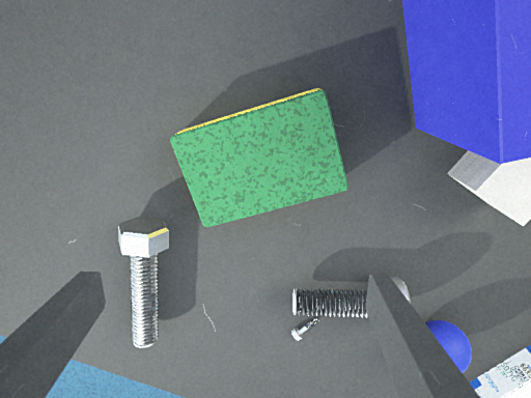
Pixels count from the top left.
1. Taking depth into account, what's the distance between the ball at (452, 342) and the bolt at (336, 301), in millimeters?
86 millimeters.
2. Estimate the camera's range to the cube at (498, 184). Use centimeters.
20.4 centimeters.
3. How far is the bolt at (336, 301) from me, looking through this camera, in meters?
0.254 meters.
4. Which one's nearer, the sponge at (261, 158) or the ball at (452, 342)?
The sponge.
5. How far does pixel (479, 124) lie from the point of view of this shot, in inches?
6.0 inches.
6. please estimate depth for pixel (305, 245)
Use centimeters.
26.6 centimeters.
